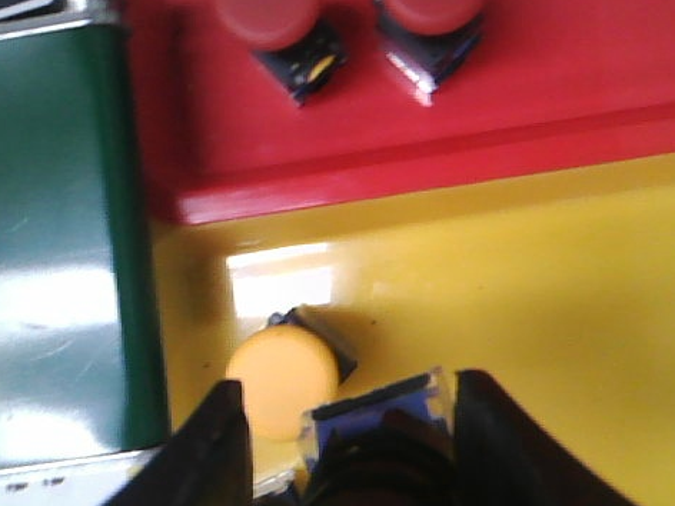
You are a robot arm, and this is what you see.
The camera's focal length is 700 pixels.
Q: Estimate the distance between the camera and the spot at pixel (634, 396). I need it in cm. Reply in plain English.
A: Somewhere near 30 cm.
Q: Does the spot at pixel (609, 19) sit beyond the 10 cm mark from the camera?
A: yes
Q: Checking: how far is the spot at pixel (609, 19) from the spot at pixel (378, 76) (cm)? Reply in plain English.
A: Best guess: 10 cm.
